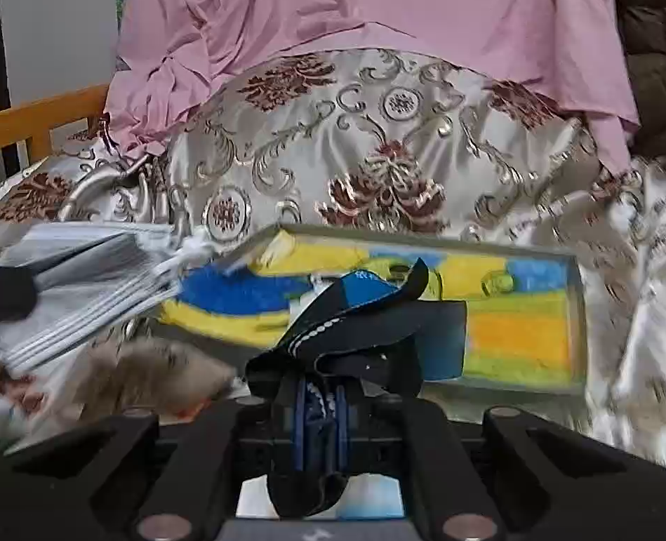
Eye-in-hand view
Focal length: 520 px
<question>How far away from the viewer does the spot at 638,326 sit?</question>
<answer>It's about 375 mm away.</answer>
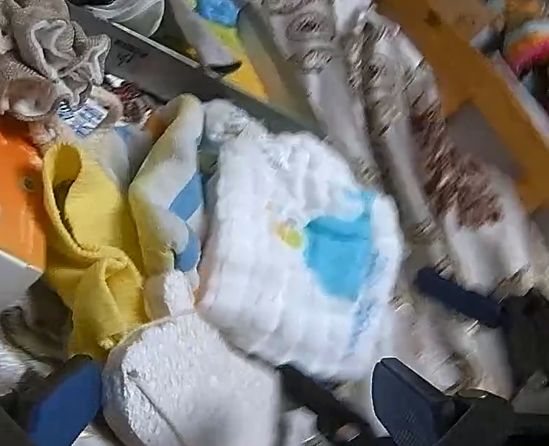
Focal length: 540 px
<question>How far away from the viewer does the spot at 445,51 sit?</question>
<answer>It's about 743 mm away.</answer>
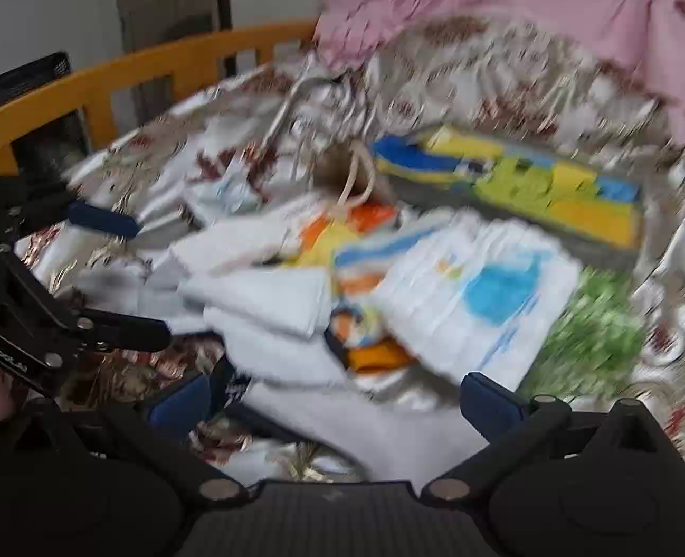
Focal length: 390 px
<question>How far away from the viewer does the spot at 420,136 sit?</question>
<answer>It's about 569 mm away.</answer>
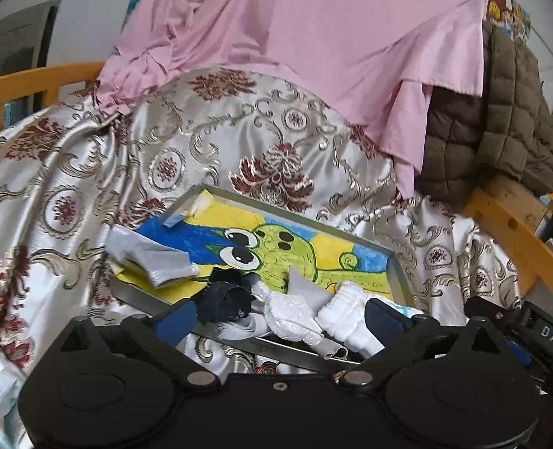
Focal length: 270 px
<question>How far away from the viewer does the spot at 108,245 sit?</question>
<answer>It's about 218 mm away.</answer>
